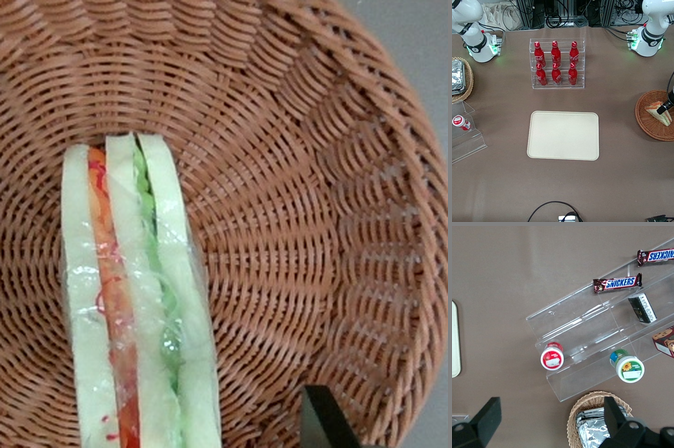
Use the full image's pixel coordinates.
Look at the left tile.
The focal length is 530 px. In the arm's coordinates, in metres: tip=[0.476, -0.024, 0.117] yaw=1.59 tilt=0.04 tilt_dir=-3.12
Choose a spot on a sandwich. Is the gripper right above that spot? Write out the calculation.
Sandwich: at (138, 329)
Going straight down, the gripper lands at: (152, 382)
Error right in the picture: about -0.006 m
Error up in the picture: about 0.013 m
Picture right, in the arm's axes = (cos(yaw), sin(yaw)) = (cos(1.59), sin(1.59)) = (-0.019, 1.000)
Picture up, in the arm's axes = (-sin(yaw), cos(yaw)) = (-1.000, -0.019)
Move = error right * picture right + error up * picture up = -0.006 * (-0.019, 1.000) + 0.013 * (-1.000, -0.019) = (-0.013, -0.006) m
Goal = tip + move = (0.476, -0.024) + (-0.013, -0.006) = (0.463, -0.030) m
Distance to move = sqrt((-0.013)^2 + (-0.006)^2) = 0.014 m
Lined up (within 0.02 m)? 0.014 < 0.02, so yes
